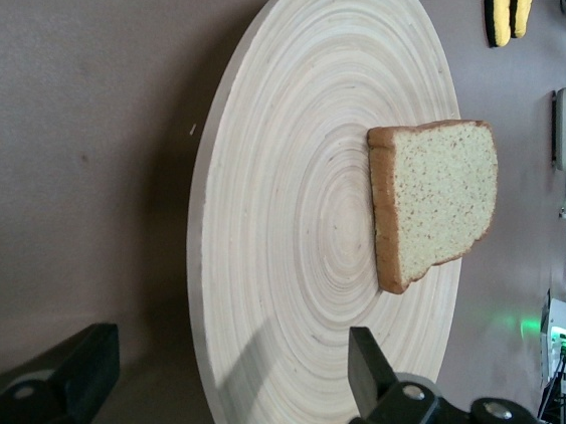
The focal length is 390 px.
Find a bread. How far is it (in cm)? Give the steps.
Pixel: (433, 170)
Edges: (430, 123), (440, 264)
Size in pixels = sqrt((440 - 430)**2 + (264 - 123)**2) = 141 px
Physical size ~ 10.5 cm
Distance from the camera = focal length * physical size / size in pixels = 390 * 10.5 / 141 = 29.0 cm
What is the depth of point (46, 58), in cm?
12.4
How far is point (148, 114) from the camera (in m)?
0.15
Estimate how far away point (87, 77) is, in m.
0.13
